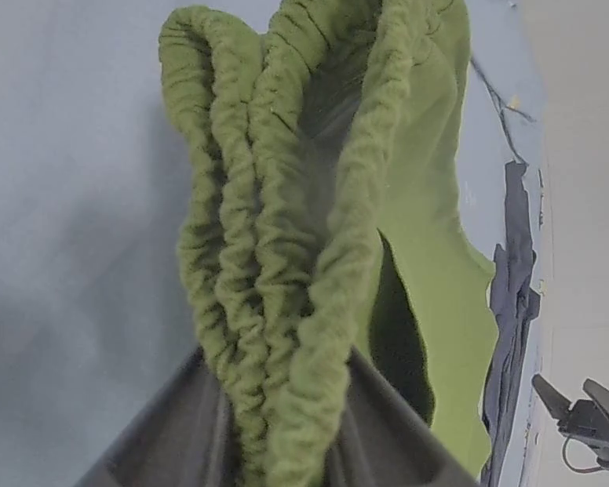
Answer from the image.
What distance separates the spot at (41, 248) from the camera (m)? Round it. approx. 0.11 metres
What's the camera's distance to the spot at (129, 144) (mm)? approx. 133 millimetres
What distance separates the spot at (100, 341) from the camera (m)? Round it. approx. 0.13 metres
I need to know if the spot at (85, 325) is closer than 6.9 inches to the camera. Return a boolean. true
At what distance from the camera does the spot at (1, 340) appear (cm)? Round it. approx. 10 centimetres
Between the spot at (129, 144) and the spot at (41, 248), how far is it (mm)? approx. 47 millimetres
